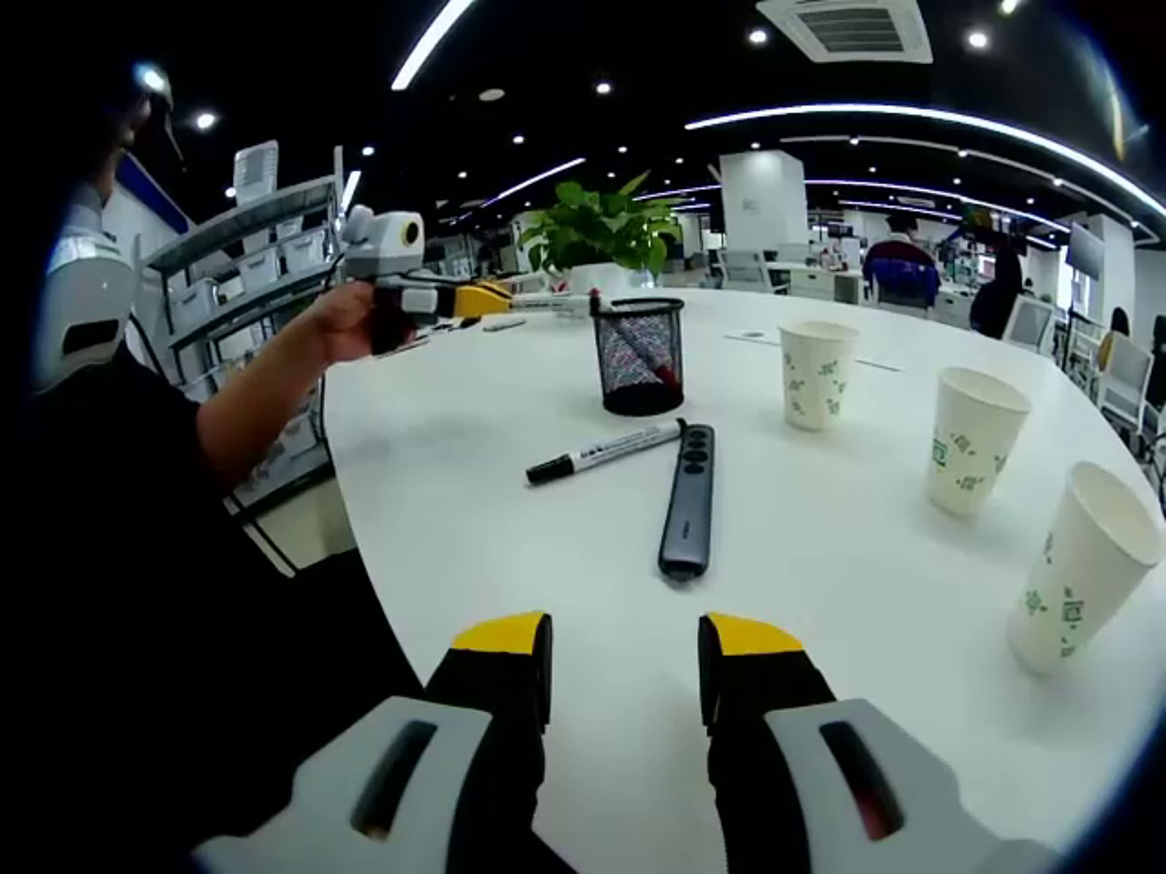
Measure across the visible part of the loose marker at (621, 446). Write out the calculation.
Actual size ≈ 12.7 cm
Edges: (526, 479), (680, 427)
Apparent size = √((680 - 526)² + (479 - 427)²) = 163 px
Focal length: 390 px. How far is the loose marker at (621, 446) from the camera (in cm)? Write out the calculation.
Depth = focal length · actual size / apparent size = 390 · 12.7 / 163 = 30.4 cm
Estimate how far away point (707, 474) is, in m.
0.236
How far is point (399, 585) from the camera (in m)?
0.189
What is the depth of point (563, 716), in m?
0.122
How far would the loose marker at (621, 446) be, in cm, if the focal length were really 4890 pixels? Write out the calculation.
Depth = focal length · actual size / apparent size = 4890 · 12.7 / 163 = 381.0 cm
